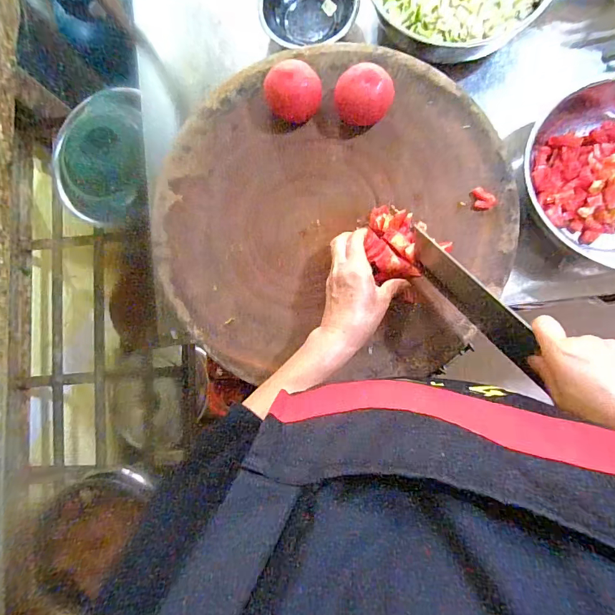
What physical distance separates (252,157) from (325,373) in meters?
0.31

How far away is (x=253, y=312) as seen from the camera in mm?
531

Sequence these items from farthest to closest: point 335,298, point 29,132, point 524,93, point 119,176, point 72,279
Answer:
1. point 72,279
2. point 29,132
3. point 119,176
4. point 524,93
5. point 335,298

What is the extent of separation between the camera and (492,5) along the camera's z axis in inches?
20.04

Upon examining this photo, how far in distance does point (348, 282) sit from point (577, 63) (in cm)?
53.3

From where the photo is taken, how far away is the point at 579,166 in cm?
52.5

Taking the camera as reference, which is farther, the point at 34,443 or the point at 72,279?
the point at 72,279

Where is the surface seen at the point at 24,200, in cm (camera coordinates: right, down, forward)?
(-64.2, -24.3, 91.6)

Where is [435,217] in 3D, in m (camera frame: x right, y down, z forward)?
(0.169, -0.119, 0.524)

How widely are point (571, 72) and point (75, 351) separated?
1.26 m

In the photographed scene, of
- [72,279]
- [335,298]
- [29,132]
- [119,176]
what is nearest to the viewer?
[335,298]

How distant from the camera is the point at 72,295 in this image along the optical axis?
1138mm

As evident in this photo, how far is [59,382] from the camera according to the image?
88.4 cm

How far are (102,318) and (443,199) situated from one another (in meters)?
0.74

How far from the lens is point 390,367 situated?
49.9 centimetres

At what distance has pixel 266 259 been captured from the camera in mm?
539

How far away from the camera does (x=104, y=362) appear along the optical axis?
88.3 cm

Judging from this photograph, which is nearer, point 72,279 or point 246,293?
point 246,293

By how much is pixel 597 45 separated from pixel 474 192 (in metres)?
0.33

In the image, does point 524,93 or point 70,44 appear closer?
point 524,93

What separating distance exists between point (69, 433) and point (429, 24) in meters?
1.22

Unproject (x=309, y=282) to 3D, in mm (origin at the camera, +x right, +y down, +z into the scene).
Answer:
(3, -33, 532)

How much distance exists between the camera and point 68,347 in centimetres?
110.1
